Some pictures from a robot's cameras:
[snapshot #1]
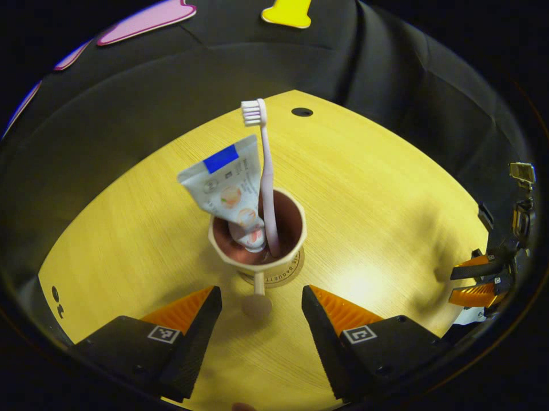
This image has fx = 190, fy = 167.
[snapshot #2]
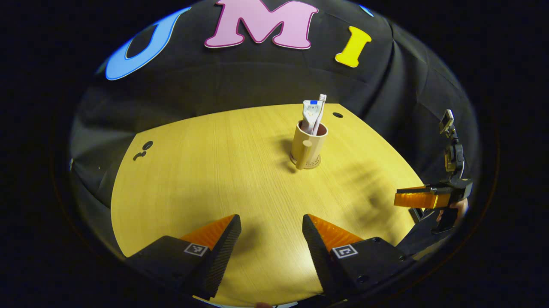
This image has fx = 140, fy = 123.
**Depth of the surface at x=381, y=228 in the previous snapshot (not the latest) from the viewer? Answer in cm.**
The surface at x=381, y=228 in the previous snapshot (not the latest) sits about 26 centimeters away.

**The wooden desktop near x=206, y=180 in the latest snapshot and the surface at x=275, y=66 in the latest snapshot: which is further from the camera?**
The surface at x=275, y=66 in the latest snapshot, it's more distant.

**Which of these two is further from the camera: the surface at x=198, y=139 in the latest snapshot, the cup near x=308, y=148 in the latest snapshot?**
Looks like the surface at x=198, y=139 in the latest snapshot.

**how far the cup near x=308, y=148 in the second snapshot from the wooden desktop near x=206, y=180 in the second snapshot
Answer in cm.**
I'd say 26 centimeters.

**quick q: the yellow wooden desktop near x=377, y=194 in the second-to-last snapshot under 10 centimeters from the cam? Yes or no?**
No

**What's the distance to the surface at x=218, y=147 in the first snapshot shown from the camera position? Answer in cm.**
Approximately 34 centimeters.

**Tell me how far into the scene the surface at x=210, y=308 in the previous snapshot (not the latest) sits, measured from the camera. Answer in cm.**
The depth is 10 centimeters.

